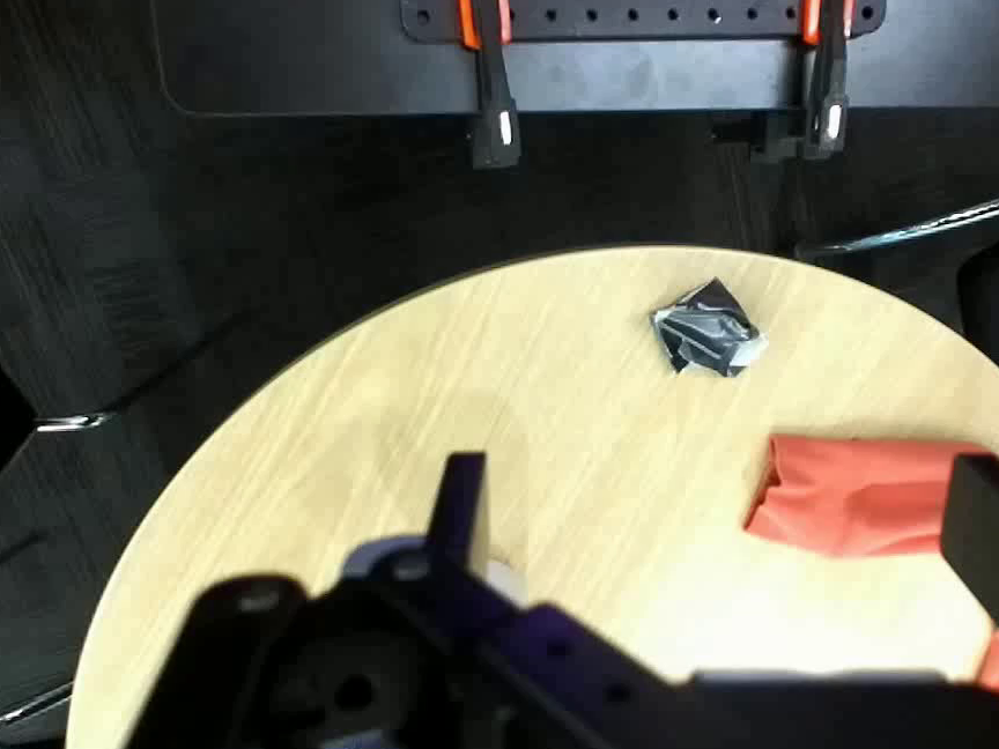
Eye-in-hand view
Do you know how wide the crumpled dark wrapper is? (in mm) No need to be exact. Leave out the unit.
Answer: 65
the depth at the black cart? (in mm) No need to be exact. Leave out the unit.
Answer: 543
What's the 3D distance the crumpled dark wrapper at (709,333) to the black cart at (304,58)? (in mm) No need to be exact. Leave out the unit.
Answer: 329
